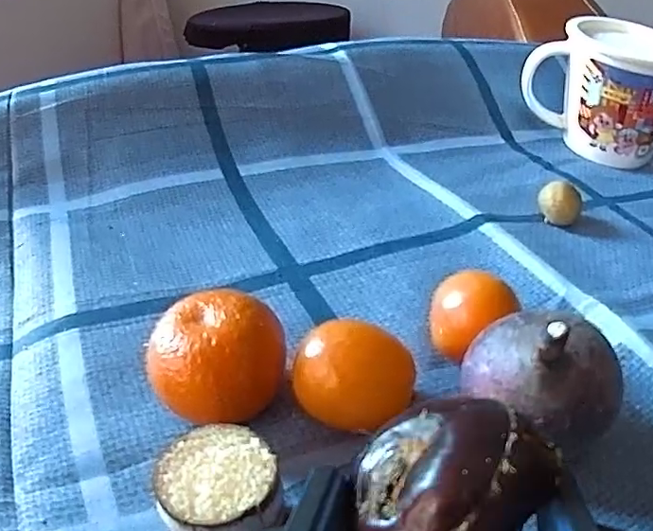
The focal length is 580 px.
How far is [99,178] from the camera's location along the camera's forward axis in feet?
1.053

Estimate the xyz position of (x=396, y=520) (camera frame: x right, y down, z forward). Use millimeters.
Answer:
(11, 44, 94)

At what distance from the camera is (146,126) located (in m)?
0.346

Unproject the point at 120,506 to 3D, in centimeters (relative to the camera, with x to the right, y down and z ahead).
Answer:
(-6.6, 7.1, 15.9)

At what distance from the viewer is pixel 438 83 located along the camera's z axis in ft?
1.362

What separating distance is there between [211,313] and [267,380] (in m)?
0.028

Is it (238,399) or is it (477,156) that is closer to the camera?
(238,399)

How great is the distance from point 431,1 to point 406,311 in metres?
2.335

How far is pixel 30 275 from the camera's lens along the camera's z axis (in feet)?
0.851

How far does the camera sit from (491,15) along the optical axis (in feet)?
4.493

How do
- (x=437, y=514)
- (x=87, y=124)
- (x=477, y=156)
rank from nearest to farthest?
(x=437, y=514)
(x=87, y=124)
(x=477, y=156)

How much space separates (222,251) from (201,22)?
1.913 meters

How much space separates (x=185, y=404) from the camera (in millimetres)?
175

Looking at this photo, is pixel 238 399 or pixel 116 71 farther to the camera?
pixel 116 71

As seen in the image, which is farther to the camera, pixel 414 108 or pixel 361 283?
pixel 414 108

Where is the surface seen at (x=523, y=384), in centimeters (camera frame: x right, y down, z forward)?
(5.5, 3.3, 15.2)

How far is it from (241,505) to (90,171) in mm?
254

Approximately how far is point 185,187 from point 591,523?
0.938 feet

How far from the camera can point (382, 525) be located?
3.75 inches

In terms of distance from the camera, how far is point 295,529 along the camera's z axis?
9.2 centimetres

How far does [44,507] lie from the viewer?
0.158 m

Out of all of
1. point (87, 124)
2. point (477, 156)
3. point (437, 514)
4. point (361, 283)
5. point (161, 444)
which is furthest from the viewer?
point (477, 156)

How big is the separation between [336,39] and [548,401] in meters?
2.021
